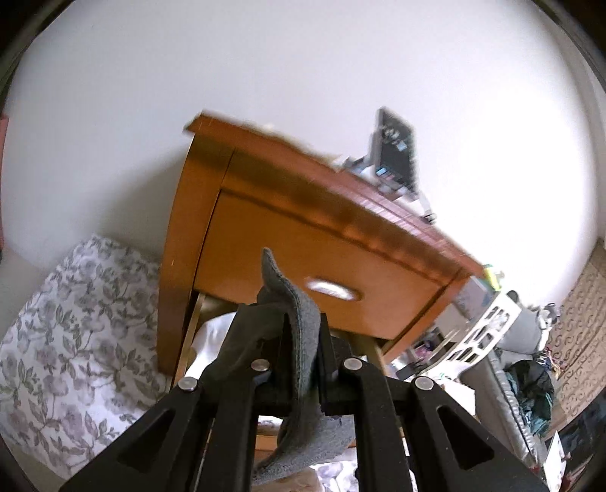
**Could you estimate how far the grey underwear at pixel (303, 363) is from the camera (cm)?**
8 cm

**Could you estimate how far the spot at (405, 374) is from the camera (cm)?**
66 cm

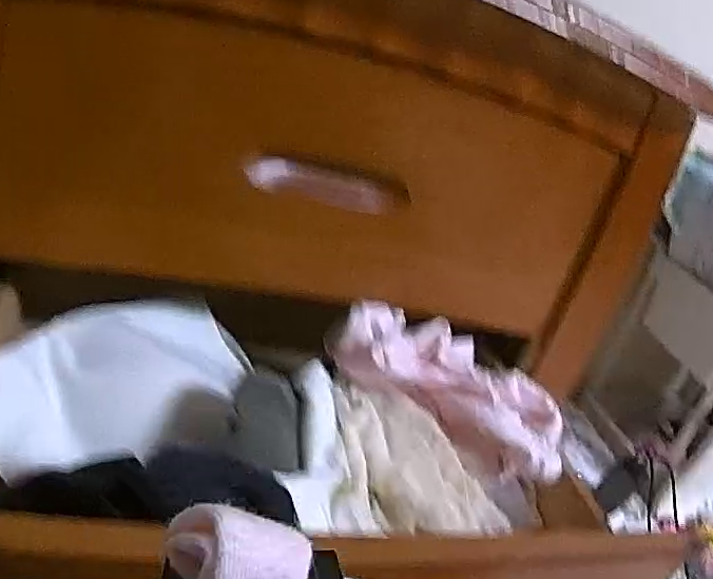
**Could you estimate how far the spot at (82, 336) is from the camera (cm)?**
34 cm

**Could you estimate how far the spot at (23, 111) is from the camera (cm)?**
29 cm

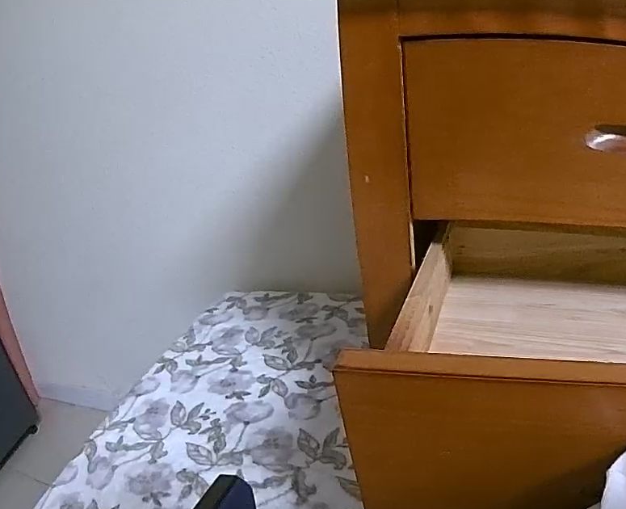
**Could you estimate how far the floral grey-and-white sheet at pixel (253, 435) is from the camera (cm)?**
59 cm

**Could you estimate how far the orange-brown wooden nightstand at pixel (366, 128) is from the camera (cm)?**
38 cm

